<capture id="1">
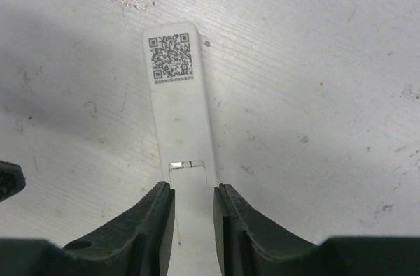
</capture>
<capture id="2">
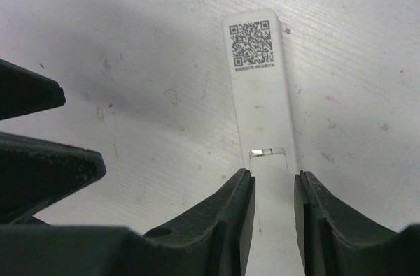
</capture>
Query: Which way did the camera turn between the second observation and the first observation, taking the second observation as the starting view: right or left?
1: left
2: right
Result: 2
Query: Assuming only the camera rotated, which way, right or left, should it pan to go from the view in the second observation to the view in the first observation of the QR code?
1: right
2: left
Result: 1
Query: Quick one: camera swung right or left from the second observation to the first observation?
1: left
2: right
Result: 2
